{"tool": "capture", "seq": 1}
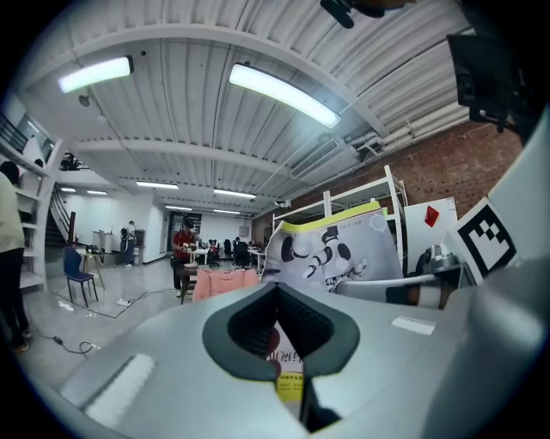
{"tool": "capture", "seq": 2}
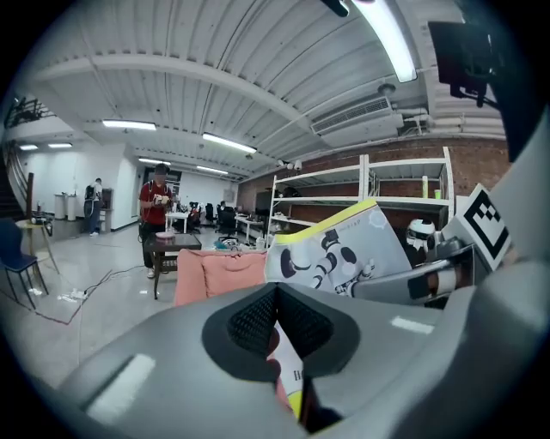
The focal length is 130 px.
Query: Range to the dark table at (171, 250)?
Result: about 1.1 m
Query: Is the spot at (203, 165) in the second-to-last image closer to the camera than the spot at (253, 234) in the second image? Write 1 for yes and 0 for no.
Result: 1
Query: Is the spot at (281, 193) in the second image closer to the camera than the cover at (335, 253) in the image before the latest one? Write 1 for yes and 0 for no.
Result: 0
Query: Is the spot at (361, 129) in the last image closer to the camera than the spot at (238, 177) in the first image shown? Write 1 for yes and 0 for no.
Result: 1
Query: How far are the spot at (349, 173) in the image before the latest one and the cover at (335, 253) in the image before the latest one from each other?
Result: about 2.8 m
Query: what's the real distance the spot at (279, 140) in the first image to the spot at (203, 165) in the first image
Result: about 1.9 m
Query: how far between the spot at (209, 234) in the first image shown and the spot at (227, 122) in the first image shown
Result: about 4.6 m
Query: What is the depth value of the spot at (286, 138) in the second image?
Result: about 2.8 m
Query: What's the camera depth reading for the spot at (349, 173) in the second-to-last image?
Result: about 2.3 m
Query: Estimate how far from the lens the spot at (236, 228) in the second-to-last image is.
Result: about 5.8 m
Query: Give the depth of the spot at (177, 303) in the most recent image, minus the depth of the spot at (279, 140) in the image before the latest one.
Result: -1.7 m
